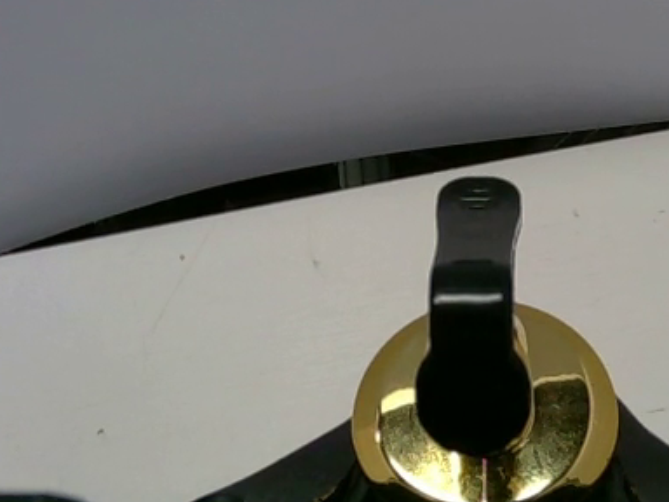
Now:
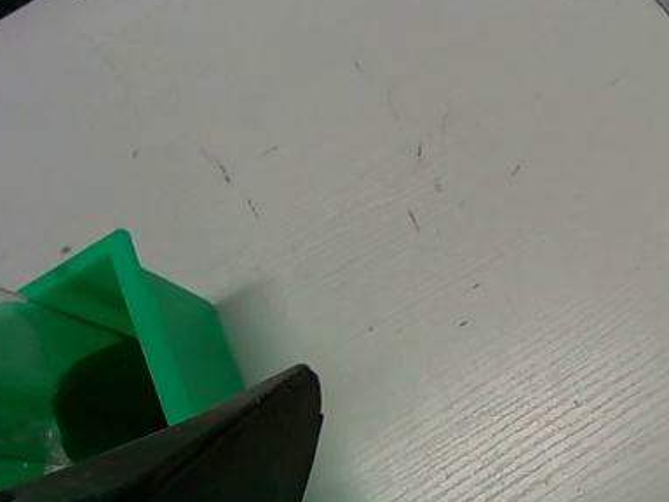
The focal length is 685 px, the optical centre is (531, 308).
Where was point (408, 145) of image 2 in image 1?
out of view
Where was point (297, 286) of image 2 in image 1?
out of view
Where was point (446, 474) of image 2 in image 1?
out of view
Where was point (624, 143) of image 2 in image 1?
out of view
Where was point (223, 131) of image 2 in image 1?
[609, 371]
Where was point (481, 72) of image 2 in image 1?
out of view
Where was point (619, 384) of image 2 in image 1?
out of view
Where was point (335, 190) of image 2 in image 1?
out of view
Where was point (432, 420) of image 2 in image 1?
out of view
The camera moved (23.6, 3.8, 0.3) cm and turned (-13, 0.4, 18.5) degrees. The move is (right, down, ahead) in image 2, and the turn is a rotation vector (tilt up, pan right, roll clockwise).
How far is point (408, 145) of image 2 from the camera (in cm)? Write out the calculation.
Same point in image 1: out of view, so can't triangulate
Depth by eye ≈ 40.1 cm
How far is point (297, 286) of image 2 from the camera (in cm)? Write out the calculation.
Same point in image 1: out of view, so can't triangulate
Depth by eye ≈ 38.6 cm
